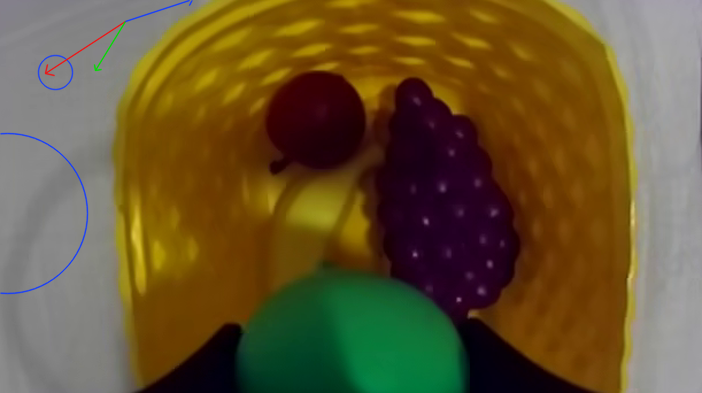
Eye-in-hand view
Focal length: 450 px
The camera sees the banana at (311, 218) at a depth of 23.9 centimetres.
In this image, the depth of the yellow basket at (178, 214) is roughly 19.4 centimetres.
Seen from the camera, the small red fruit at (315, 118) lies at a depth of 21.8 centimetres.
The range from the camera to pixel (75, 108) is 28.3 centimetres.
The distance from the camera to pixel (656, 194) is 23.2 centimetres.
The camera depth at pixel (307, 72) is 22.0 centimetres.
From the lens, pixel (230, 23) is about 16.9 centimetres away.
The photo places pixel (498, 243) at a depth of 21.1 centimetres.
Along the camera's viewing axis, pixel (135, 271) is 16.1 centimetres out.
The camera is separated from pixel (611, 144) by 14.4 centimetres.
